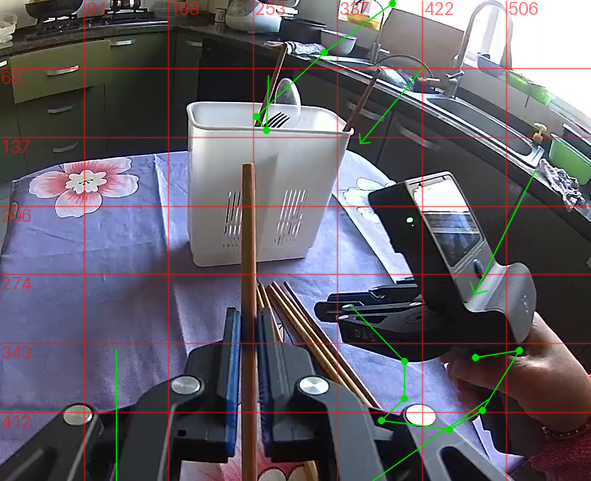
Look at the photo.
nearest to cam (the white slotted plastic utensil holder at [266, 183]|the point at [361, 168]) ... the white slotted plastic utensil holder at [266, 183]
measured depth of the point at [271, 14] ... 1.29 m
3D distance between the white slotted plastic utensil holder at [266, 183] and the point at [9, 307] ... 0.28 m
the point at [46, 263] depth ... 0.29 m
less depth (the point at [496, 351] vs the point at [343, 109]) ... the point at [496, 351]
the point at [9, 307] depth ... 0.24 m
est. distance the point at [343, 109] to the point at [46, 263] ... 0.91 m
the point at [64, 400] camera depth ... 0.20 m
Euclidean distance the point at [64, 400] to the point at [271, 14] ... 1.58 m
